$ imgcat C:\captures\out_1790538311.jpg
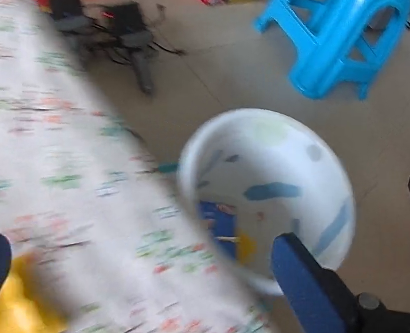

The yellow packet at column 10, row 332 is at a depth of 13.7 cm.
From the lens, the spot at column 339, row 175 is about 31.9 cm away.
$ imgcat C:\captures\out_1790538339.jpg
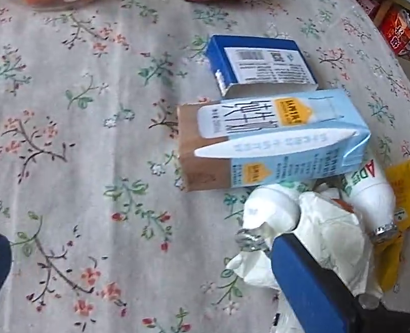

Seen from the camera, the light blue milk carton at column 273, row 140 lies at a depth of 17.3 cm.
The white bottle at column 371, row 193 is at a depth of 19.6 cm.
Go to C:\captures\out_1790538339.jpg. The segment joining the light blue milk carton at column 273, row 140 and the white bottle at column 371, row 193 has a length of 8.9 cm.
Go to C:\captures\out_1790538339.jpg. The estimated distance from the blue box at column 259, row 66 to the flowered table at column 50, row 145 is 17.4 cm.
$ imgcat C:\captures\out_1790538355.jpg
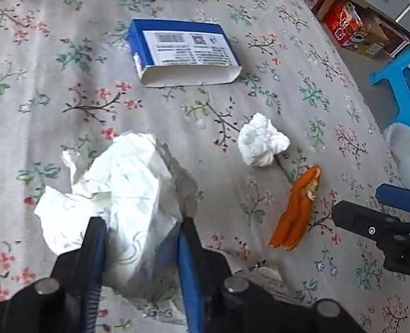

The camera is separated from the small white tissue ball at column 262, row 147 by 24.3 cm.
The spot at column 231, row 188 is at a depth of 23.8 cm.
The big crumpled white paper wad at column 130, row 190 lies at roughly 11.2 cm from the camera.
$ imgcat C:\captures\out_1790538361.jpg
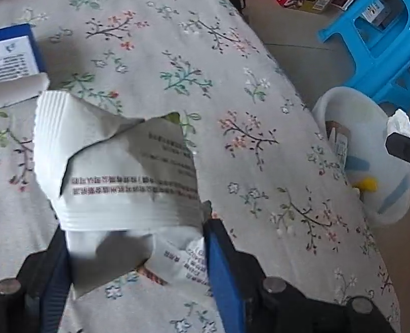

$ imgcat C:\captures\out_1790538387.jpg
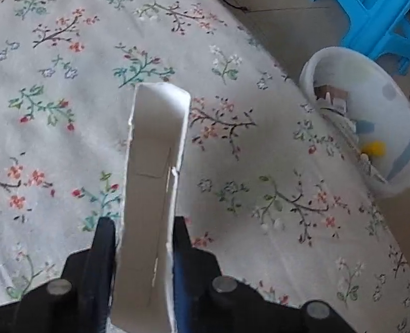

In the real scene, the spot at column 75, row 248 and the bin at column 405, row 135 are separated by 40.1 cm, point to point.
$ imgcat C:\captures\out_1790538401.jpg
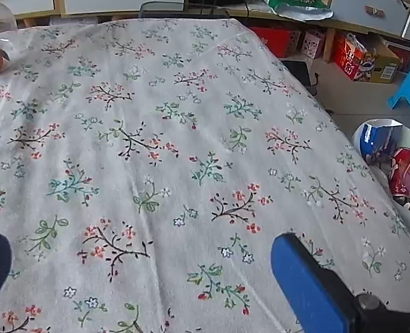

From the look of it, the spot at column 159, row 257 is 23.2 cm from the camera.
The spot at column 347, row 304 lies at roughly 7.4 cm from the camera.
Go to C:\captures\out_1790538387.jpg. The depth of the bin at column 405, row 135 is 35.2 cm.
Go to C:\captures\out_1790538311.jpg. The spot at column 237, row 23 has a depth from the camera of 99.9 cm.
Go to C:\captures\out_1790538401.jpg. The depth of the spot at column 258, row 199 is 28.5 cm.
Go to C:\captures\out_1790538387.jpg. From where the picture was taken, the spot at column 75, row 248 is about 16.4 cm away.
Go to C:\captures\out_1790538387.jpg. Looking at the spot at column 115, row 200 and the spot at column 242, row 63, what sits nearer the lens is the spot at column 115, row 200.
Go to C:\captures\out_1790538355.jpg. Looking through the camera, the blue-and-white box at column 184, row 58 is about 23.8 cm away.
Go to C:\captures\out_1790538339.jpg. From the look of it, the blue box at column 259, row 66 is 24.7 cm from the camera.
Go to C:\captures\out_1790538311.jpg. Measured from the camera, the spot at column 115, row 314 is 17.6 cm away.
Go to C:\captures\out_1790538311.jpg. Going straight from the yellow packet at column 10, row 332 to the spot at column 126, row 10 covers 67.8 cm.
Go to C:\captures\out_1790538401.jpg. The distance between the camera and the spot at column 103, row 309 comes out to 19.4 cm.
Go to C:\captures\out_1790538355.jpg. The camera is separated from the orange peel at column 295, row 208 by 23.8 cm.
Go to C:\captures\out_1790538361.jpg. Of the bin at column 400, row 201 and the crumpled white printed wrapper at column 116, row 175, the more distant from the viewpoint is the bin.
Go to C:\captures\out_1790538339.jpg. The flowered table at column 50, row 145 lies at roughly 18.9 cm from the camera.
